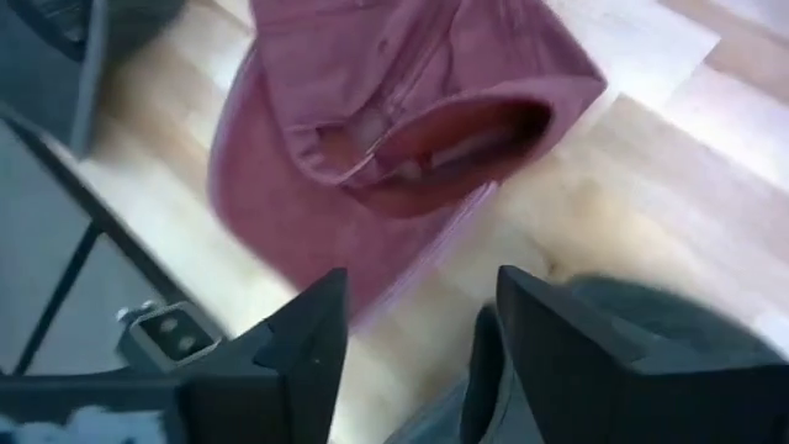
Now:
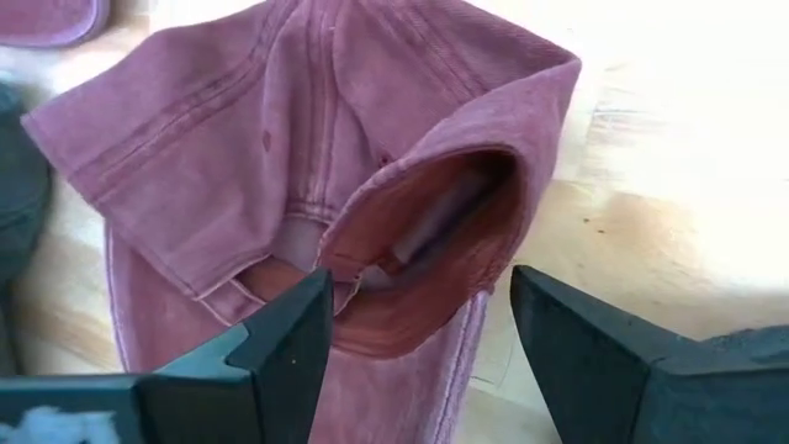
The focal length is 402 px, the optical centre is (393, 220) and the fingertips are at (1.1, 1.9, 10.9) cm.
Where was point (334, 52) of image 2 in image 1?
[461, 5]
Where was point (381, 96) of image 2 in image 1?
[475, 52]
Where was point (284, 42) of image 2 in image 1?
out of view
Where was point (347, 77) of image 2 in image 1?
[459, 28]
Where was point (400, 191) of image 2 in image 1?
[463, 114]
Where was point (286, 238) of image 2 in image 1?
[360, 119]
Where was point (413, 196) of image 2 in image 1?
[466, 123]
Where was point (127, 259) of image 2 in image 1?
[252, 79]
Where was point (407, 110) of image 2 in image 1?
[487, 67]
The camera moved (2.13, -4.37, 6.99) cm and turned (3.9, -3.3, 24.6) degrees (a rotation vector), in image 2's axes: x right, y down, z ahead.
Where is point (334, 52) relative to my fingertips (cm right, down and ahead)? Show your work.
Match in image 1: (461, 5)
Lens distortion: small
Without the rotation = (461, 5) rotated by (-3.9, 3.3, -24.6) degrees = (394, 24)
Disparity in x = 394 - 334 = 60 px
Pixels from centre = 394 - 393 = 1 px
Depth = (focal length * move right - pixels from centre * move ahead) / disparity = (402 * 2.13 - 1 * 6.99) / 60 = (856.26 - 6.99) / 60 = 849.27 / 60 = 14.2 cm
Right of the camera = (x - centre x) * depth / focal length = (334 - 393) * 14.2 / 402 = -2.1 cm
Down from the camera = (y - centre y) * depth / focal length = (52 - 220) * 14.2 / 402 = -5.9 cm
From the fingertips = (right, down, depth) - fingertips = (-2.1, -5.9, 14.2) - (1.1, 1.9, 10.9) = (-3.2, -7.8, 3.3) cm
Between the fingers? no
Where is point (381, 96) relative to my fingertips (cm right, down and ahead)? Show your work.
Match in image 1: (475, 52)
Lens distortion: small
Without the rotation = (475, 52) rotated by (-3.9, 3.3, -24.6) degrees = (425, 58)
Disparity in x = 425 - 381 = 44 px
Pixels from centre = 425 - 393 = 32 px
Depth = (focal length * move right - pixels from centre * move ahead) / disparity = (402 * 2.13 - 32 * 6.99) / 44 = (856.26 - 223.68) / 44 = 632.58 / 44 = 14.4 cm
Right of the camera = (x - centre x) * depth / focal length = (381 - 393) * 14.4 / 402 = -0.4 cm
Down from the camera = (y - centre y) * depth / focal length = (96 - 220) * 14.4 / 402 = -4.4 cm
From the fingertips = (right, down, depth) - fingertips = (-0.4, -4.4, 14.4) - (1.1, 1.9, 10.9) = (-1.5, -6.3, 3.5) cm
Between the fingers? no
